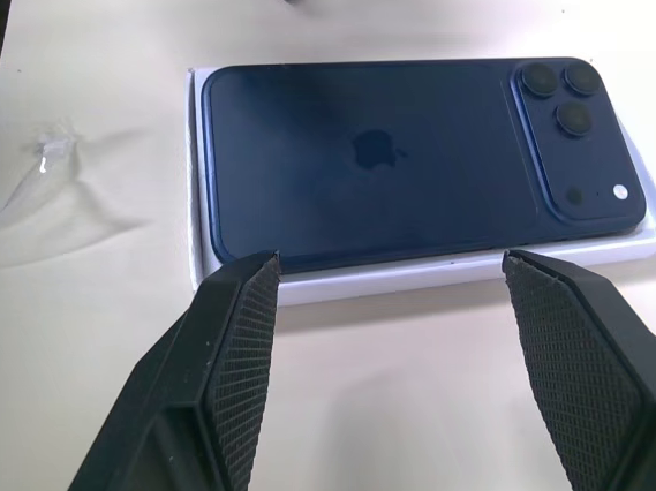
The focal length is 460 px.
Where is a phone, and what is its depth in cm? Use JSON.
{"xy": [382, 160], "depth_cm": 15.5}
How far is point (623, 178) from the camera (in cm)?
16.5
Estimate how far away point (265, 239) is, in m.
0.139
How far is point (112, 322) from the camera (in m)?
0.144
